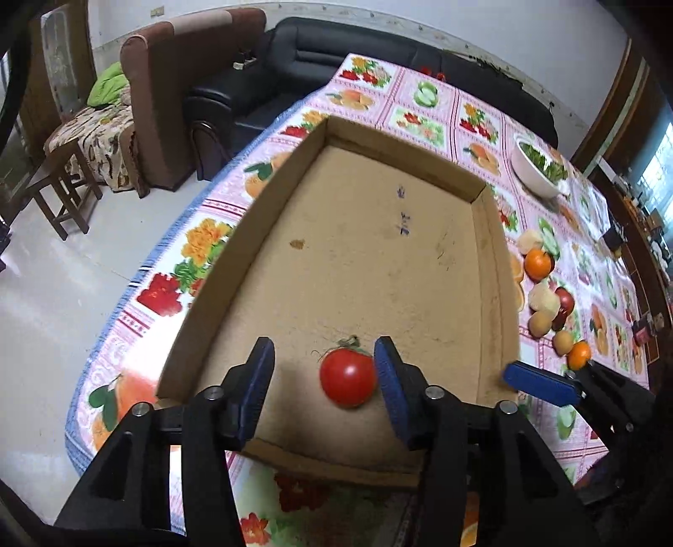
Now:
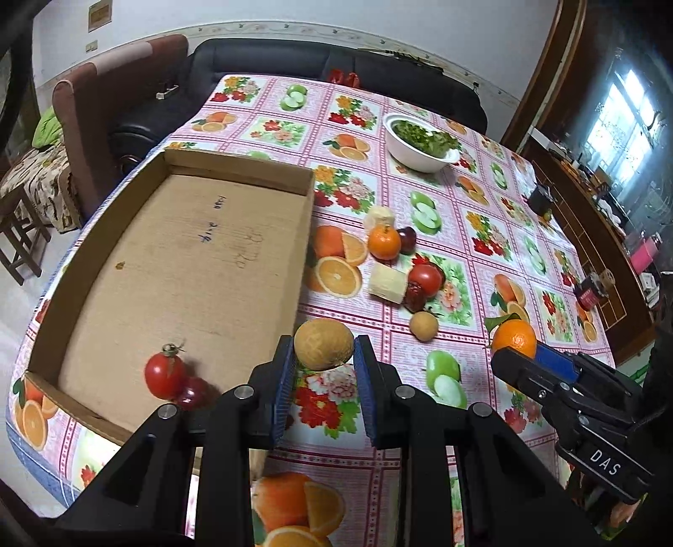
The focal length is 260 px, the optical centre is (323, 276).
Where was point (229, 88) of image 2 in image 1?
[358, 68]
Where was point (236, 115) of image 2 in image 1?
[372, 98]
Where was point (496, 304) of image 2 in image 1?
[592, 329]
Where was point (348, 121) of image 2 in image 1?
[476, 131]
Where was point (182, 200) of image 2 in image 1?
[357, 179]
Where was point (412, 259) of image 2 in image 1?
[548, 281]
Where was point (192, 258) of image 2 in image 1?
[394, 250]
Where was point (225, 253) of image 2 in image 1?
[426, 251]
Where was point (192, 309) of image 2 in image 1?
[409, 311]
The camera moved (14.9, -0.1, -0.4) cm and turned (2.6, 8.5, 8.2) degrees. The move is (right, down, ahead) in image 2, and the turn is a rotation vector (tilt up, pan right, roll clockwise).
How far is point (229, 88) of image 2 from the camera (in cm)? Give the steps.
Match in image 1: (358, 68)
Lens distortion: too large to triangulate
Depth ≈ 41.4 cm
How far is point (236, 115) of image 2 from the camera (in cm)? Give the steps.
Match in image 1: (372, 98)
Lens distortion: too large to triangulate
Depth ≈ 40.3 cm
